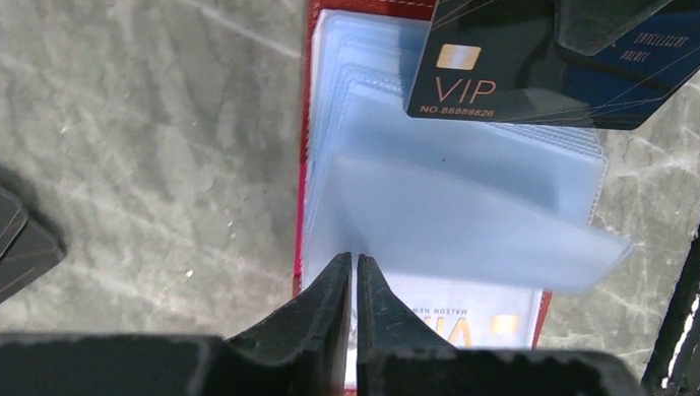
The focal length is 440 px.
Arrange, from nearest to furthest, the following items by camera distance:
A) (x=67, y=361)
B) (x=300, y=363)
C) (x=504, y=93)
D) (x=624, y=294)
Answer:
1. (x=67, y=361)
2. (x=300, y=363)
3. (x=504, y=93)
4. (x=624, y=294)

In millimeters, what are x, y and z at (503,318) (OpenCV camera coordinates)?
(64, 50, 177)

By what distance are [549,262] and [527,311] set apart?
0.024m

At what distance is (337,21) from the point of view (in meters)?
0.137

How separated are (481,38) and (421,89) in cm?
2.3

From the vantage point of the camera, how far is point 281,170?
158 millimetres

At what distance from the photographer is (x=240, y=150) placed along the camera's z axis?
155mm

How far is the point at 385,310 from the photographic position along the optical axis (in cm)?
9.4

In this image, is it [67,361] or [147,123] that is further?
[147,123]

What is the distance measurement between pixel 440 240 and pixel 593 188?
63 millimetres

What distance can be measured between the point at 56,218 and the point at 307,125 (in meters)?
0.095

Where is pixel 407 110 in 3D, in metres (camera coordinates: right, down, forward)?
(0.019, -0.028, 0.142)

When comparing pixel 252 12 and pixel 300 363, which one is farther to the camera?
pixel 252 12

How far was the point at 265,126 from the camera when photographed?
0.501 ft

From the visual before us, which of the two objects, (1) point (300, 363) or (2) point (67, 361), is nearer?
(2) point (67, 361)

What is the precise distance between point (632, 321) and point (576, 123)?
10.4 centimetres

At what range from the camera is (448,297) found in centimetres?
17.1

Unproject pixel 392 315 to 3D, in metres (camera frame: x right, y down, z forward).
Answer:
(0.009, 0.025, 0.091)

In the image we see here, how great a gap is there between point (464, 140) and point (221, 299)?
0.110 metres

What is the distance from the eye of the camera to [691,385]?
200mm

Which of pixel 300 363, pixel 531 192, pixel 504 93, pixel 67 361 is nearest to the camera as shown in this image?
pixel 67 361

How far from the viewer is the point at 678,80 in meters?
0.129

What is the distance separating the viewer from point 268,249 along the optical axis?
16.7cm
